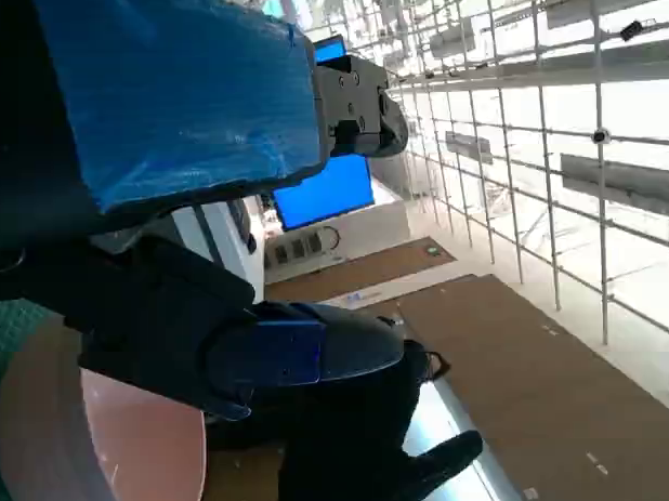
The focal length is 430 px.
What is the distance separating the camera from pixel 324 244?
578.9cm

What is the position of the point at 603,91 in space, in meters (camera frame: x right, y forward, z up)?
(1.737, 2.738, 1.028)

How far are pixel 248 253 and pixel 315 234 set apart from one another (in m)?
4.40

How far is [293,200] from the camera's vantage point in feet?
4.76

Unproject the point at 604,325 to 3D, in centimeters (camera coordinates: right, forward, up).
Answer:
(192.7, 303.0, -53.3)

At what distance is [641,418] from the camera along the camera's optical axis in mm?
2074

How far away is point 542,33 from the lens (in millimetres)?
3095

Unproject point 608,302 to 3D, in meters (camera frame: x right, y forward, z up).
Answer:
(2.060, 3.188, -0.390)

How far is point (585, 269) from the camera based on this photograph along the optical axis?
3.42 m

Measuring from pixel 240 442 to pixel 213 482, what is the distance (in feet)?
0.98

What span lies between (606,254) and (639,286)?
0.32m

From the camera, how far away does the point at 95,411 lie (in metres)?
0.30

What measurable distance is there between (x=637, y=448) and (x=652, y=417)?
0.751ft

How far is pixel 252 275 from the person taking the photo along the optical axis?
4.453 ft

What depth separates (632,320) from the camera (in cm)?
302.5

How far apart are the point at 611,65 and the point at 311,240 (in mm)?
3918

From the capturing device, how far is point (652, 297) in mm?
2854
